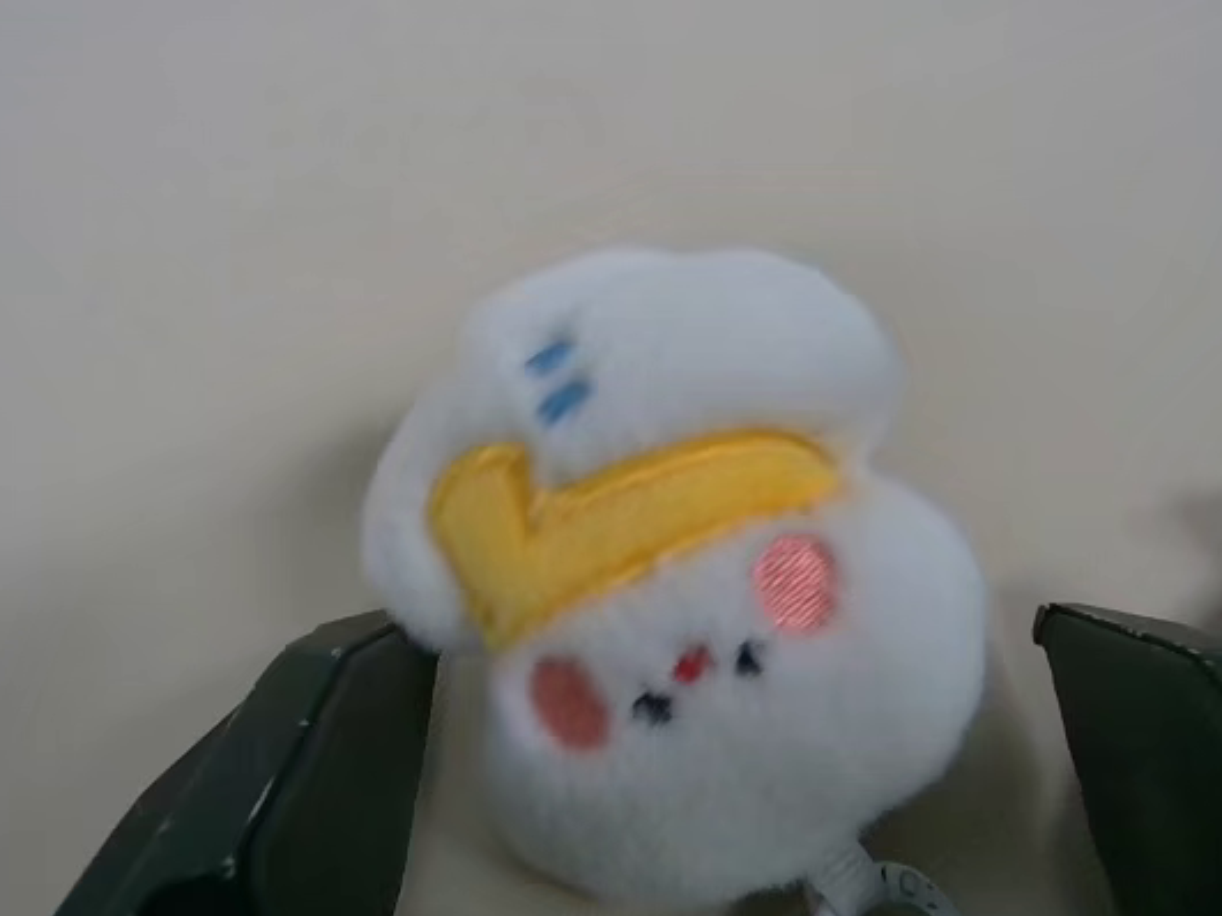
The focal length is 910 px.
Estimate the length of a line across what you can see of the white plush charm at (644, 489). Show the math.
True size ≈ 7.0 cm
Endpoints: (531, 274), (836, 854)
Size in the image = √((836 − 531)² + (854 − 274)²) = 655 px
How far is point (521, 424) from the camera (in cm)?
9.0
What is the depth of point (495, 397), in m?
0.092
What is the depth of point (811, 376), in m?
0.094
